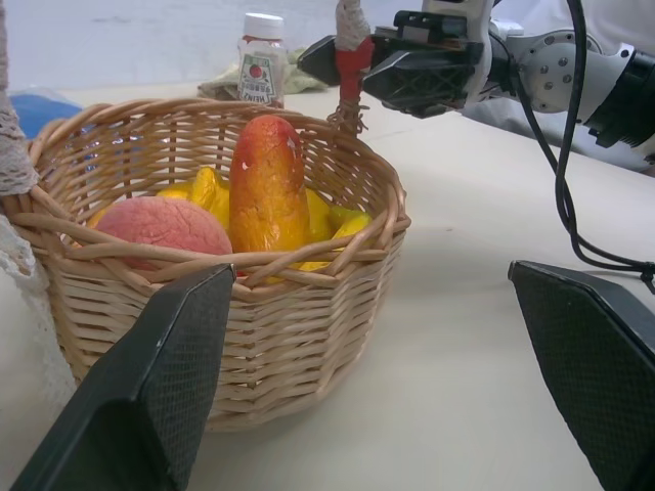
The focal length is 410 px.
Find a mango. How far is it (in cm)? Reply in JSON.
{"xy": [269, 210], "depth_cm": 21.2}
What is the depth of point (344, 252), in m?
0.148
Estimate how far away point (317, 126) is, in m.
0.266
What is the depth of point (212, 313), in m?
0.086
